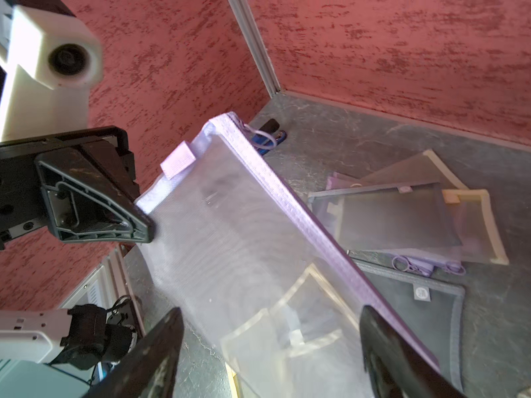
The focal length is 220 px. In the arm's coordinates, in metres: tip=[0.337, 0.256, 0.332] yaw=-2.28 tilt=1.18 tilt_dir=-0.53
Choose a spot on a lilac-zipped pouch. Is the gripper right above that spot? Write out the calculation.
Lilac-zipped pouch: pixel (262, 281)
Going straight down, the gripper lands at: (355, 371)
Gap right in the picture ≈ -0.018 m
Gap up in the picture ≈ 0.030 m
Picture right, in the arm's axes = (cos(yaw), sin(yaw)) = (cos(-2.28), sin(-2.28)) = (-0.651, -0.759)
Picture up, in the arm's axes = (-sin(yaw), cos(yaw)) = (0.759, -0.651)
Move = gap right × picture right + gap up × picture up = -0.018 × (-0.651, -0.759) + 0.030 × (0.759, -0.651) = (0.034, -0.006) m
New position = tip + move = (0.337, 0.256) + (0.034, -0.006) = (0.371, 0.250) m
Length of the move = √(0.034² + (-0.006)²) = 0.035 m
Lined up (within 0.02 m)? 0.035 ≥ 0.02, so no
